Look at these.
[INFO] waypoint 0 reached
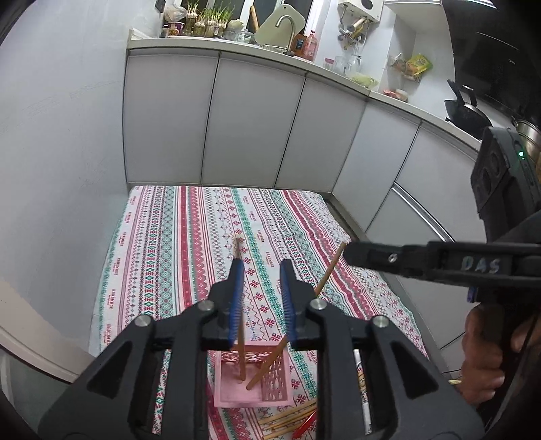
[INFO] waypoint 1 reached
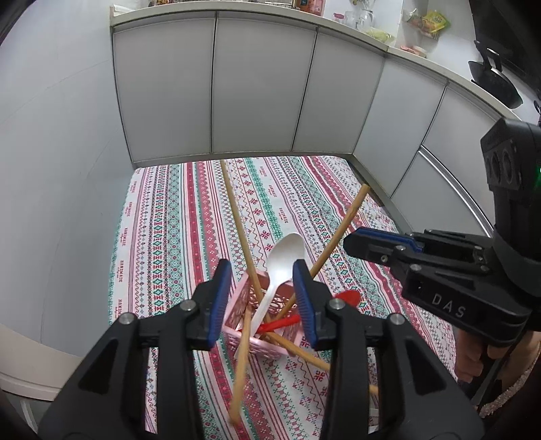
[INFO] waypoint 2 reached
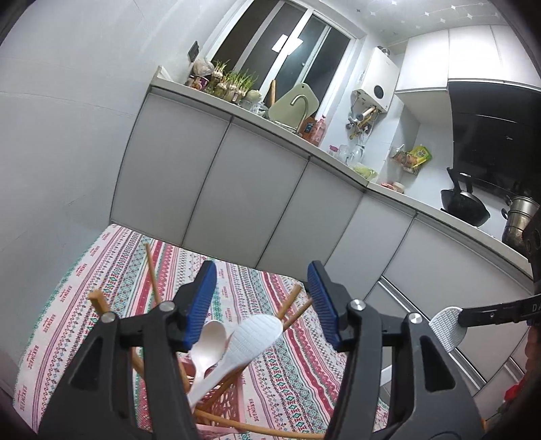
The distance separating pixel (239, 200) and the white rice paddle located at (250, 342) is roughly 85.7 centimeters.
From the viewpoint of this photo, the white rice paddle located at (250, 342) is 9.8 centimeters away.
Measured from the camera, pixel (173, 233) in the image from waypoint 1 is 33.3 centimeters away.
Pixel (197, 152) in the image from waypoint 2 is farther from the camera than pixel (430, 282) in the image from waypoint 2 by 27.1 centimeters.
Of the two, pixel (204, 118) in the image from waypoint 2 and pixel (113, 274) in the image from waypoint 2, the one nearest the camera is pixel (113, 274) in the image from waypoint 2.
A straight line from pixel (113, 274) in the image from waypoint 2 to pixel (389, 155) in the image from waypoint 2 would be 155.5 centimeters long.
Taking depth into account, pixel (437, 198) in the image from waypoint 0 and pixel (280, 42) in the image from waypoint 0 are 115.7 centimeters apart.
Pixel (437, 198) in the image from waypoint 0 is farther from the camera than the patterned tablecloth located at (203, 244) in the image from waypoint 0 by 18.1 centimeters.
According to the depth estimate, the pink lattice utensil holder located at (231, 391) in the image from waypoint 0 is 19.8 centimeters from the camera.
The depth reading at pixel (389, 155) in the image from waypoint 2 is 120.6 centimeters.
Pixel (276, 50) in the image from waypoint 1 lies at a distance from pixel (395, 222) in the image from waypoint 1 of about 91.8 centimeters.
